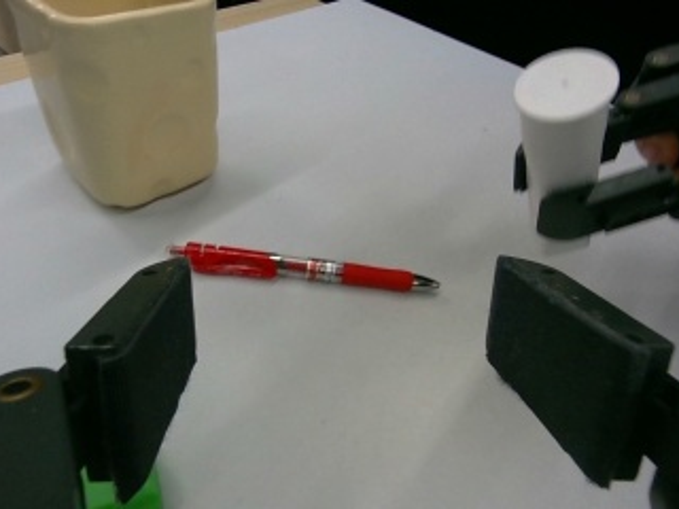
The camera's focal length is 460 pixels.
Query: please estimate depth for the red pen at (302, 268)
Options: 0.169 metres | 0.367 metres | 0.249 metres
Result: 0.249 metres
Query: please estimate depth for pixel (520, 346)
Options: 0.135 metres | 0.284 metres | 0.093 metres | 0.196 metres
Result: 0.093 metres
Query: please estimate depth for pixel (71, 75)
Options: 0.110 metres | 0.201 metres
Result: 0.201 metres
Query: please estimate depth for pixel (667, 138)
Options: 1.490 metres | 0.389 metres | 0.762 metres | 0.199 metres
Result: 0.199 metres
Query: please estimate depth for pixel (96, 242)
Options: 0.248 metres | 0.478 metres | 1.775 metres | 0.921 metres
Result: 0.248 metres
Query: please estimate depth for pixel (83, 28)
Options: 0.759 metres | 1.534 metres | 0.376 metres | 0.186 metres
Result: 0.186 metres
